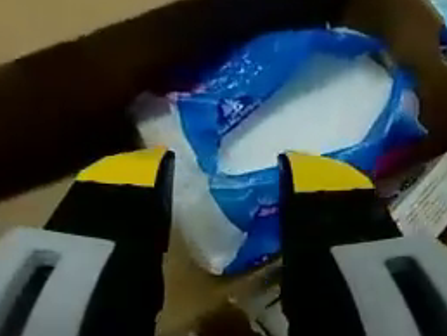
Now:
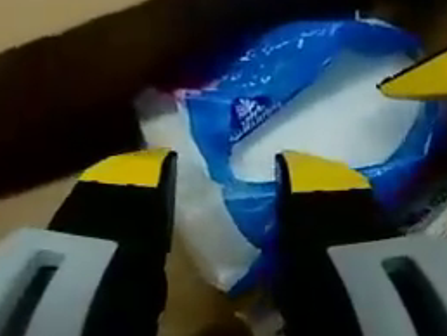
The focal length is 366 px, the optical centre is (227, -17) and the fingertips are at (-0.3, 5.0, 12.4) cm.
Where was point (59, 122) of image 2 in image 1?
[61, 123]
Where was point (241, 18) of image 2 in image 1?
[224, 29]
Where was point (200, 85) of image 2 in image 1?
[190, 88]
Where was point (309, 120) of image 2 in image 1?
[287, 115]
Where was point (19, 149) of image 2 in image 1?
[22, 151]
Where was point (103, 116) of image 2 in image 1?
[98, 119]
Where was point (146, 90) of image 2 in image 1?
[141, 95]
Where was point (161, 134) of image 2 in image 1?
[157, 133]
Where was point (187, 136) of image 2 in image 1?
[180, 134]
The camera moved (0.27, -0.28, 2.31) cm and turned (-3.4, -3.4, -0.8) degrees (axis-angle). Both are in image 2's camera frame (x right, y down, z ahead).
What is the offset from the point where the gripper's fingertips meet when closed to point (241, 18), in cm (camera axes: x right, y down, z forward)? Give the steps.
In image 1: (224, 29)
Lens distortion: too large to triangulate
Depth ~ 14.2 cm
Right of the camera = (x - centre x) * depth / focal length = (241 - 227) * 14.2 / 366 = 0.5 cm
Down from the camera = (y - centre y) * depth / focal length = (18 - (-17)) * 14.2 / 366 = 1.4 cm
From the fingertips = (right, down, depth) - fingertips = (0.5, 1.4, 14.2) - (-0.3, 5.0, 12.4) = (0.8, -3.6, 1.8) cm
Is that point where the fingertips would close? no
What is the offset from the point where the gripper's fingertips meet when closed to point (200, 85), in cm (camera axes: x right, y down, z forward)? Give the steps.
In image 1: (190, 88)
Lens distortion: small
Corrected for the turn = (190, 88) rotated by (3.4, 3.4, 0.8) degrees = (211, 64)
Parallax in y = 64 - 85 = -21 px
Pixels from centre = 64 - (-17) = 81 px
Depth = (focal length * move down - pixels from centre * move ahead) / parallax = (366 * (-0.28) - 81 * 2.31) / (-21) = (-102.48 - 187.11) / (-21) = -289.59 / (-21) = 13.8 cm
Right of the camera ~ -1.1 cm
Down from the camera ~ 4.0 cm
From the fingertips = (right, down, depth) - fingertips = (-1.1, 4.0, 13.8) - (-0.3, 5.0, 12.4) = (-0.8, -1.0, 1.4) cm
Is that point where the fingertips would close? maybe
